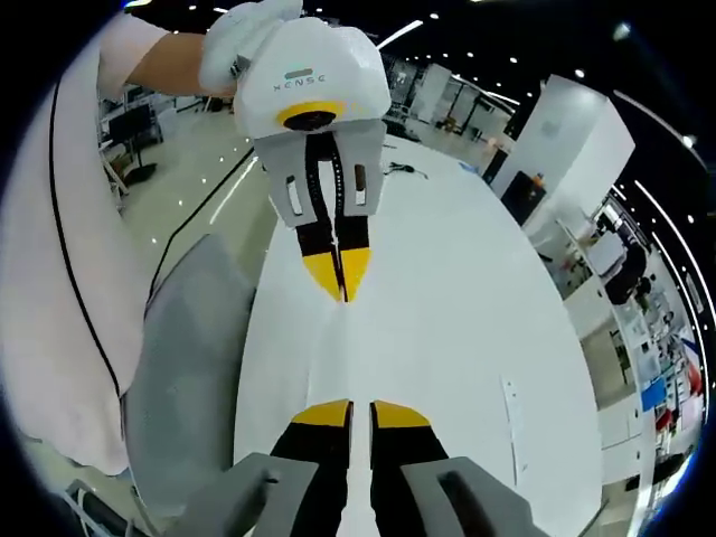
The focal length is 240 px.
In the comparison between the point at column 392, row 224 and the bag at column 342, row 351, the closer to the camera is the bag at column 342, row 351.
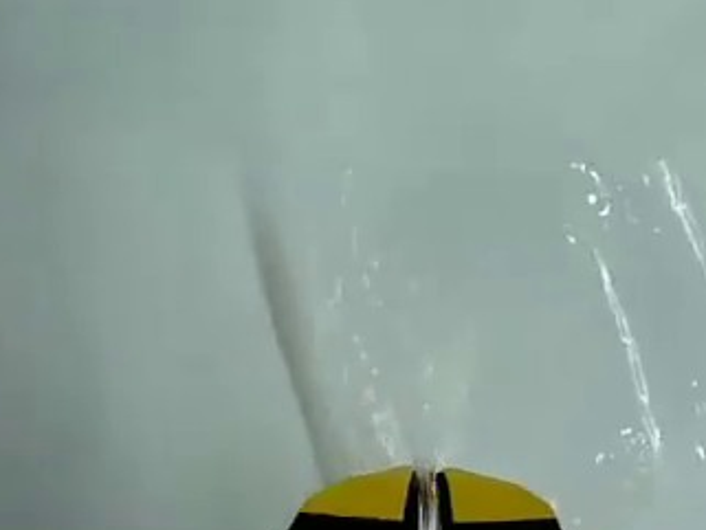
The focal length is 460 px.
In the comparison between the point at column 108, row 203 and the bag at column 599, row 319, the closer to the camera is the point at column 108, row 203.
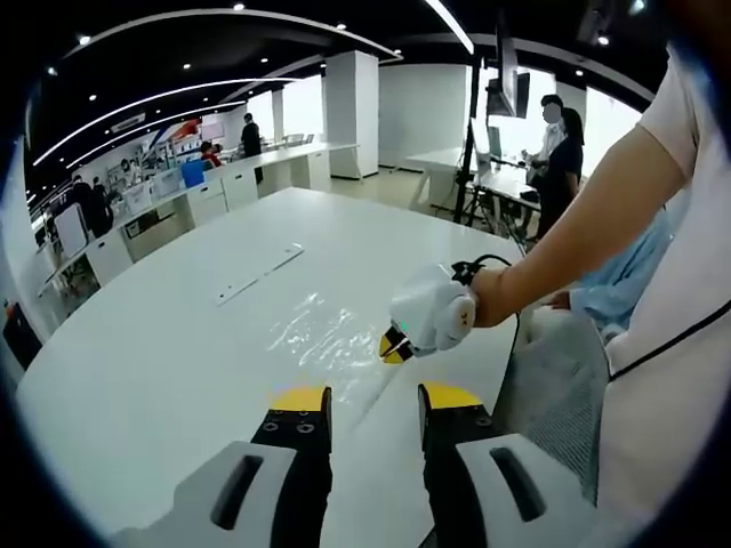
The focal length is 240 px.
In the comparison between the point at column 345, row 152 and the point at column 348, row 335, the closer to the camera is the point at column 348, row 335.
